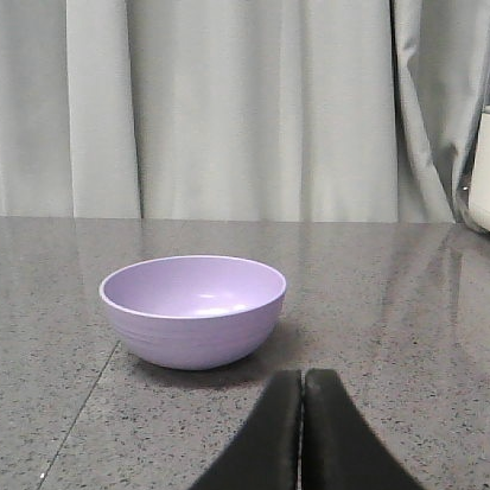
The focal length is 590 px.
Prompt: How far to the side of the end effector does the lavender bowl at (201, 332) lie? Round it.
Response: Left 6 cm.

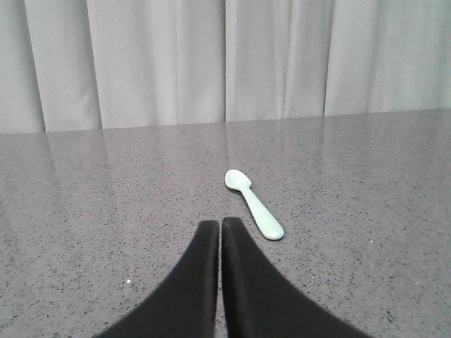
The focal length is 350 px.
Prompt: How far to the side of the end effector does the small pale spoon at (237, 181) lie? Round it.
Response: Right 3 cm.

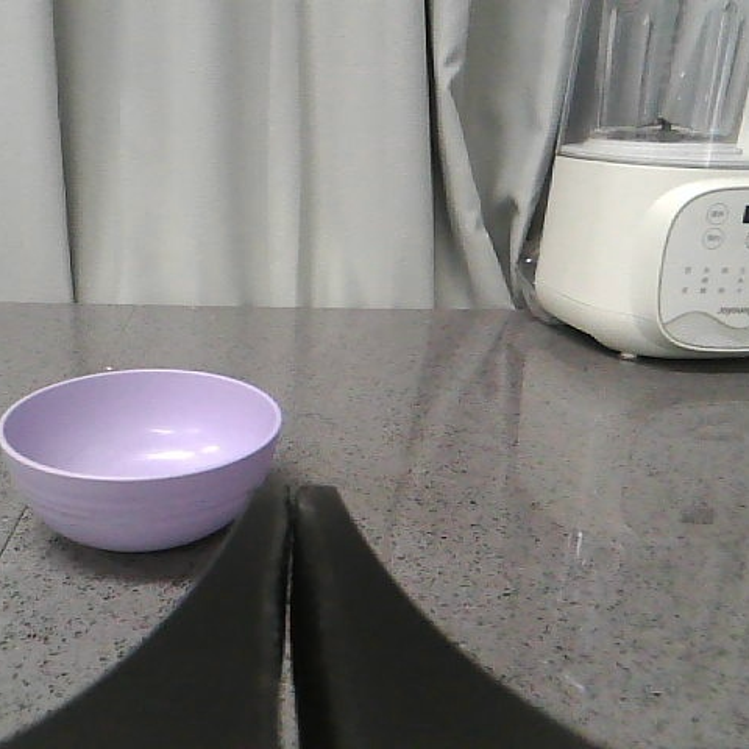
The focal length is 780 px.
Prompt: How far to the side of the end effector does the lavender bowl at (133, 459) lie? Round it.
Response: Left 9 cm.

